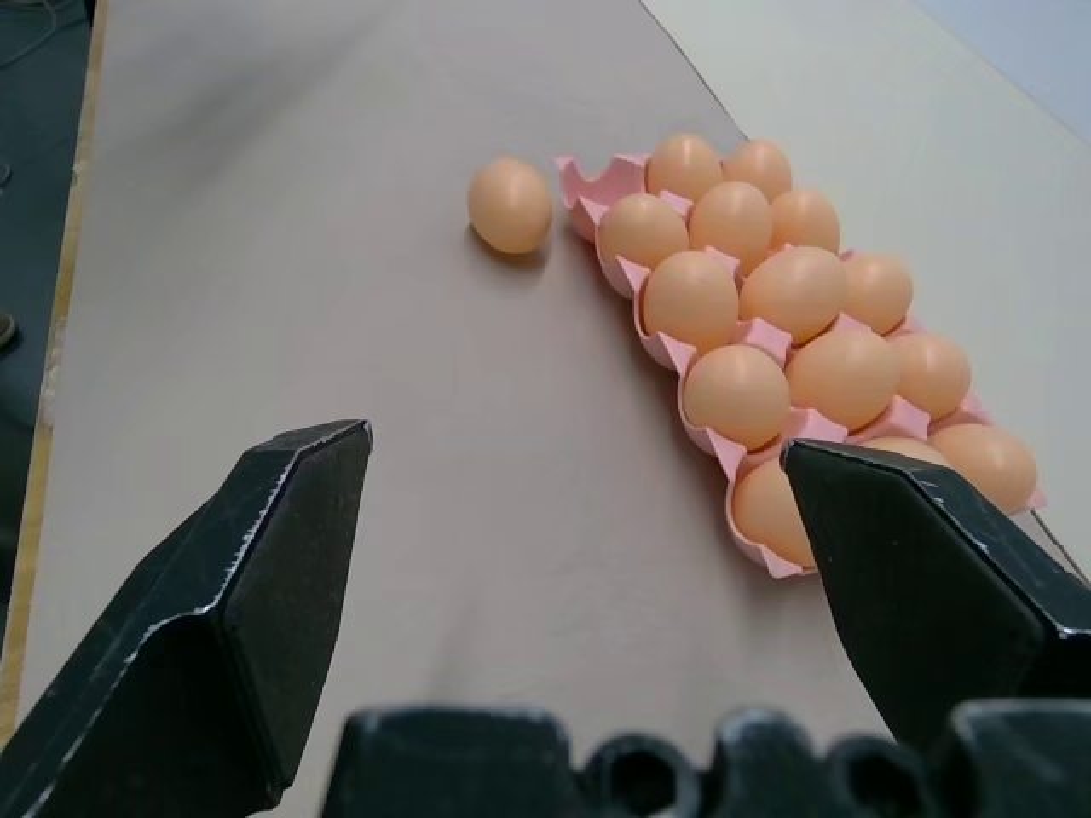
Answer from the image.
More than 7 centimeters wide: is that true of the egg at [737, 387]? Reply YES or NO.
Answer: NO
distance camera the egg at [737, 387]
Answer: 24.1 centimeters
